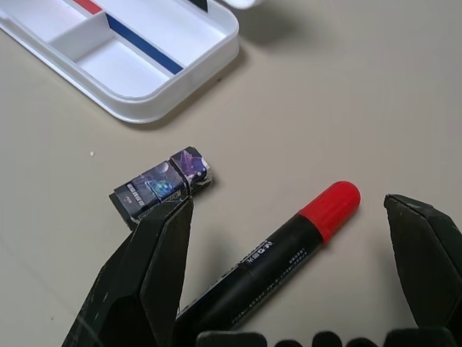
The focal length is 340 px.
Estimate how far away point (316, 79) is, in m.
0.20
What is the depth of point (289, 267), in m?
0.14
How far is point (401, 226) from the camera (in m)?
0.11
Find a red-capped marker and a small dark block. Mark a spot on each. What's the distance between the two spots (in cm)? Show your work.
Red-capped marker: pixel (285, 240), depth ~ 14.1 cm
Small dark block: pixel (164, 184), depth ~ 14.5 cm
Difference across the image ~ 5.7 cm
Depth difference = 14.5 - 14.1 = 0.4 cm
Total distance = sqrt(difference across the image**2 + depth difference**2) = sqrt(5.7**2 + 0.4**2) = 5.7 cm
